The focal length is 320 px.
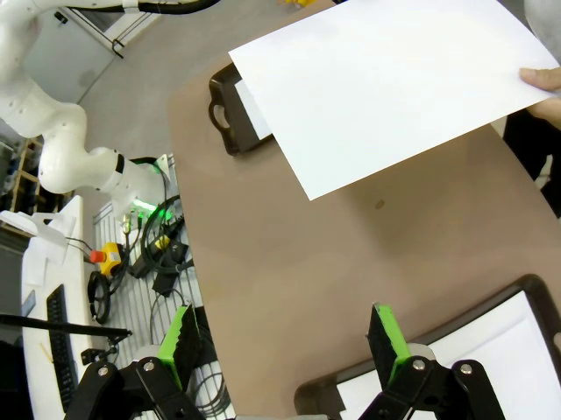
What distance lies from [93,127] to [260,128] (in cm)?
317.9

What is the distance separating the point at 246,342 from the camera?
1.632 feet

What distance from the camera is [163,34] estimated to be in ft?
9.625

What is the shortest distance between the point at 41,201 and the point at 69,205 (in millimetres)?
2123

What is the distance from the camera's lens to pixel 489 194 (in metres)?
0.406

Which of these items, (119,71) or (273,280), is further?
(119,71)

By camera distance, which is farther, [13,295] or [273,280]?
[13,295]

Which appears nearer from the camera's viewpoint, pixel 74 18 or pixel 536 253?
pixel 536 253

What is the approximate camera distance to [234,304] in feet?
1.742

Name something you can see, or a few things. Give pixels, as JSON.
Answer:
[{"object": "sheet", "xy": [394, 79]}]

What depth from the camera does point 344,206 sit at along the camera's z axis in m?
0.504

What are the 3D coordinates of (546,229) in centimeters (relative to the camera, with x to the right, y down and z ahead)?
(38.8, 1.9, 34.9)

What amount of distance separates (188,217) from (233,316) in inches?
9.26

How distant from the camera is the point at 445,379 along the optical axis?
83 millimetres

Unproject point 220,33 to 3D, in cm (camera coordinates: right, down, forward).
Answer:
(-53.9, -159.5, 239.7)

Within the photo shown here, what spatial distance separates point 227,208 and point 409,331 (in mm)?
393

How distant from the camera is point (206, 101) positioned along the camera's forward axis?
0.749 m

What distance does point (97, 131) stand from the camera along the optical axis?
2832 mm
